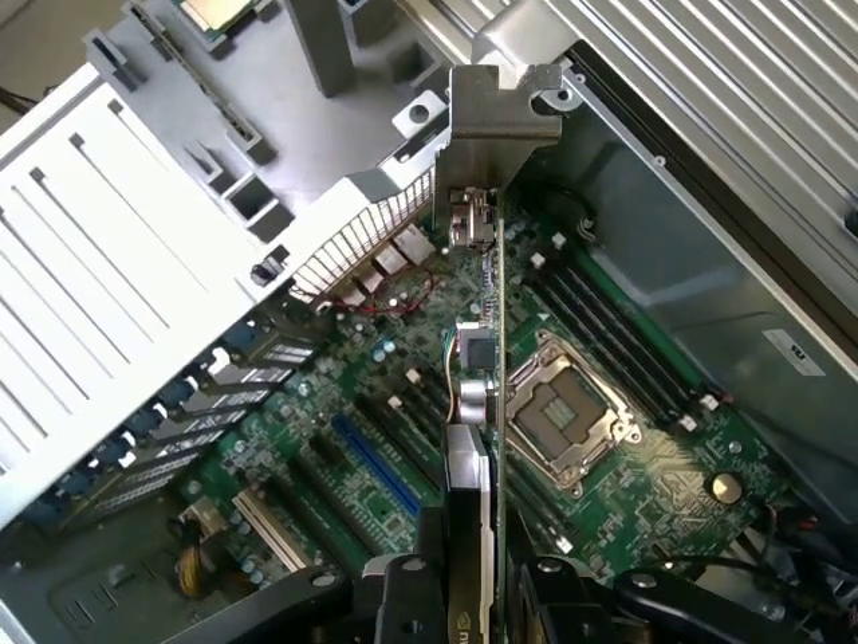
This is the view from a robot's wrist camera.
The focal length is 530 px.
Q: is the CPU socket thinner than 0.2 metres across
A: yes
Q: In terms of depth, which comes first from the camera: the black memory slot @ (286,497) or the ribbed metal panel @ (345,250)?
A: the ribbed metal panel
